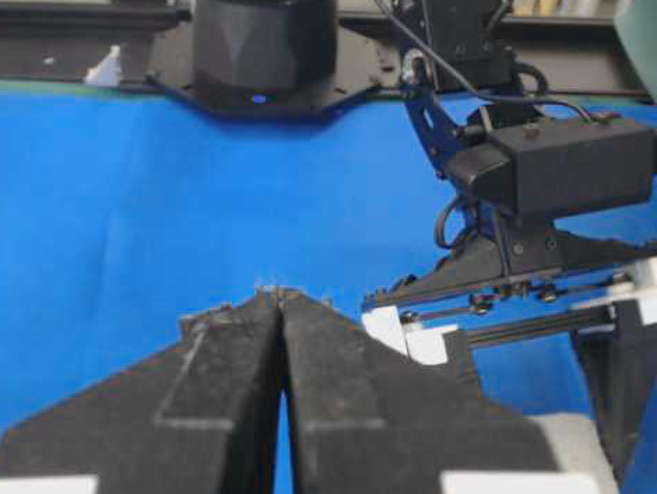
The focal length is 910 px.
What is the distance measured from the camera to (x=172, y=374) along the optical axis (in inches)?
3.94

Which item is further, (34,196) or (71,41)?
(71,41)

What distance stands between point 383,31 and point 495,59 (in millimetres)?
469

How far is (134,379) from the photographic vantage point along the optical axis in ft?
0.32

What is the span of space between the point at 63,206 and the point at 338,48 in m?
0.32

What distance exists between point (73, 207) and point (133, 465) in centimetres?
58.3

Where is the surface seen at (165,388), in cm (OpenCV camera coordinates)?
(-1.7, 1.5, 9.4)

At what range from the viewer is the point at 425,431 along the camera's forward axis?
0.267ft

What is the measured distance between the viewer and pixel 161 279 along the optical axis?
22.71 inches

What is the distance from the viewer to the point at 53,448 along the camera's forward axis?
3.06 inches

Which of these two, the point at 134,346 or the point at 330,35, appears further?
the point at 330,35

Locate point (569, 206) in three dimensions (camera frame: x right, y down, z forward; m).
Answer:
(0.099, -0.017, 0.378)

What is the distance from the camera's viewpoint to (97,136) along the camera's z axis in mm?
714

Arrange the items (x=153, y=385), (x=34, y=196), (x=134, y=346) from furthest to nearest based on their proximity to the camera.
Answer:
(x=34, y=196), (x=134, y=346), (x=153, y=385)

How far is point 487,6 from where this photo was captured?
1.499 ft

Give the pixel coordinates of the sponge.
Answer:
(582, 444)

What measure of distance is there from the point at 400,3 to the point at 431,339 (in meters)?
0.18

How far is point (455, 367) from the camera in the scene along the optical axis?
1.317 feet
